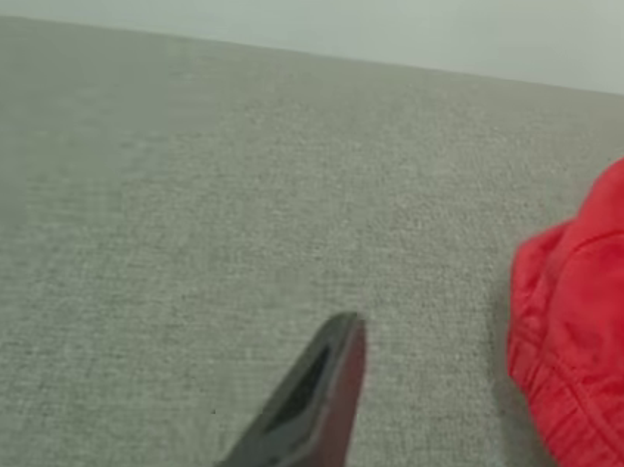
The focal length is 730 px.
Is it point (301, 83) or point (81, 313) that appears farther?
point (301, 83)

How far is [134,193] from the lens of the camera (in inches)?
10.86

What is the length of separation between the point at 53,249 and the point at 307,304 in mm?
81

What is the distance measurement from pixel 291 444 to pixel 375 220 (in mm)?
188

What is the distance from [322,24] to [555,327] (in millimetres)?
453

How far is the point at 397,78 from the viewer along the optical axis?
1.298 ft

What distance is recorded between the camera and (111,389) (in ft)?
0.66

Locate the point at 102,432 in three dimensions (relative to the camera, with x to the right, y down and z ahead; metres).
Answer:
(-0.050, 0.049, 0.191)

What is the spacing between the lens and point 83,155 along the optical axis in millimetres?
297

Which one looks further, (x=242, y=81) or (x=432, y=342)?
(x=242, y=81)

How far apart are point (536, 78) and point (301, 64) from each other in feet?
0.90

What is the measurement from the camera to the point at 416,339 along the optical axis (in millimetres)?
215

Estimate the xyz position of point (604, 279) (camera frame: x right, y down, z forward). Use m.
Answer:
(0.077, 0.012, 0.182)

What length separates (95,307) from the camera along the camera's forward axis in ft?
0.74

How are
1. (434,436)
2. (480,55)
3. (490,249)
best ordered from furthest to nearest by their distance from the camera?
(480,55)
(490,249)
(434,436)

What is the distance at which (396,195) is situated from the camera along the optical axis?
0.922 ft

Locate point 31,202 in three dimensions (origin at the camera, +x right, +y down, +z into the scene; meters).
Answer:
(-0.092, -0.010, 0.270)

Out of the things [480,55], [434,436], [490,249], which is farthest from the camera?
[480,55]

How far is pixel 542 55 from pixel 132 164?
407 millimetres

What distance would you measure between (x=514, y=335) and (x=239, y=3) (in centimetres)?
45.2

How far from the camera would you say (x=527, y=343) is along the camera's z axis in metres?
0.18

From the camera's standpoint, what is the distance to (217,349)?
212 millimetres
